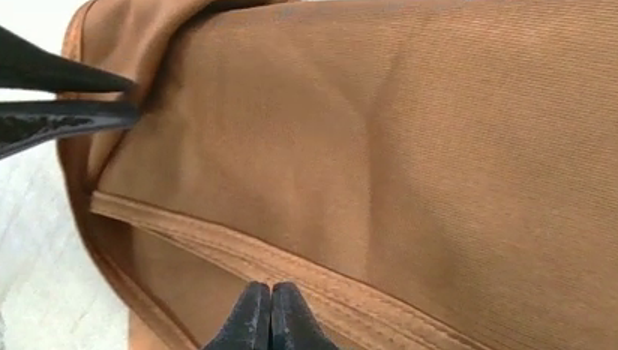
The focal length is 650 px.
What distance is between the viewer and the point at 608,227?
5.38 inches

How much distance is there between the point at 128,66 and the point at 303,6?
0.075 metres

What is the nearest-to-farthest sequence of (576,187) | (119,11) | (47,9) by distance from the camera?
(576,187) → (119,11) → (47,9)

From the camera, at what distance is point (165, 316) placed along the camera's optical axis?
8.94 inches

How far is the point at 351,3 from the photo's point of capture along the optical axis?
0.177m

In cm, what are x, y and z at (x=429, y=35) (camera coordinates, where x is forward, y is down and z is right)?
(16.0, -3.3, 2.8)

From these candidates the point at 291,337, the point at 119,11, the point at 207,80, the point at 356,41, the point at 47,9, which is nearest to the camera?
the point at 291,337

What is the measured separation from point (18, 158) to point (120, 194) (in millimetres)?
119

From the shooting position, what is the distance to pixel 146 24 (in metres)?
0.222

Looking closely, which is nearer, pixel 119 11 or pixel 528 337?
pixel 528 337

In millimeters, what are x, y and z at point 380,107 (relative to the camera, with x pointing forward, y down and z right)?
(170, -17, 18)

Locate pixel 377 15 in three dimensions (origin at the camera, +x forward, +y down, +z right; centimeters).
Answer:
(17.0, -4.0, 1.7)

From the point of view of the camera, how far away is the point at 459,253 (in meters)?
0.158

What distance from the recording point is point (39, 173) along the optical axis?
1.023 feet

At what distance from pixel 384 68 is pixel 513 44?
3.3cm

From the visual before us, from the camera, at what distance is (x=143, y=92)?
224mm

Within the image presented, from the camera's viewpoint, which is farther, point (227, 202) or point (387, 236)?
point (227, 202)

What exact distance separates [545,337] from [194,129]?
127 mm

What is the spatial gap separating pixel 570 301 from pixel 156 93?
0.490 feet

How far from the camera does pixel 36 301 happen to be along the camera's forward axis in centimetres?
31.3

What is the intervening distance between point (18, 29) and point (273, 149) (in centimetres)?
19.8

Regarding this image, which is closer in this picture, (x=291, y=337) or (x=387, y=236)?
(x=291, y=337)

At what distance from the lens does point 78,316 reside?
28.7cm
